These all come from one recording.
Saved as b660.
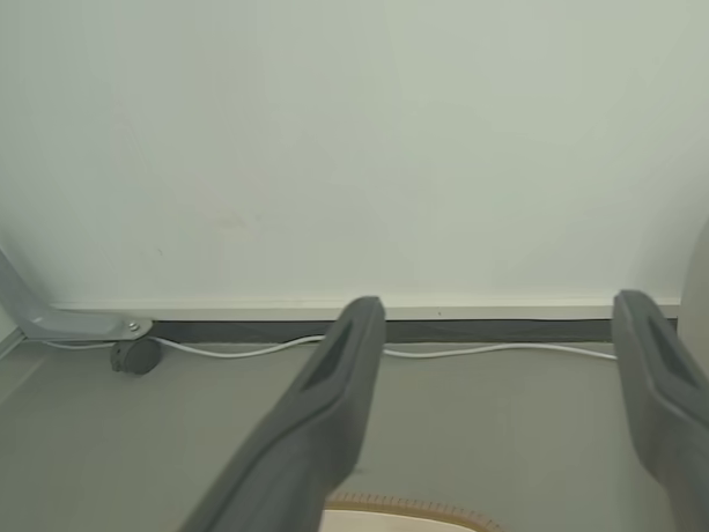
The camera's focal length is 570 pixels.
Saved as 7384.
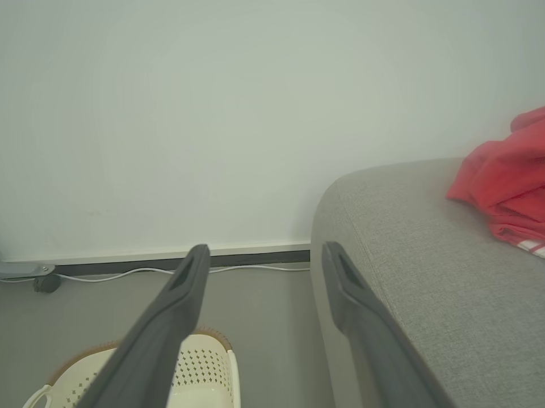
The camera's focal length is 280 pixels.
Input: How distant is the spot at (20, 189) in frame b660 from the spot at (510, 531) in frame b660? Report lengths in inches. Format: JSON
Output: {"value_in": 31.0}
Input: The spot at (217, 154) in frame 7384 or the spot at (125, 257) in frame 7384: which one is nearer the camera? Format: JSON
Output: {"value": "spot at (217, 154) in frame 7384"}
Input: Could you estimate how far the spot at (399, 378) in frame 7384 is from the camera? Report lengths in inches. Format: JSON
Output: {"value_in": 2.2}
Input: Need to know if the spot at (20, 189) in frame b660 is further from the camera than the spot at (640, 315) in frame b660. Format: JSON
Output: {"value": true}
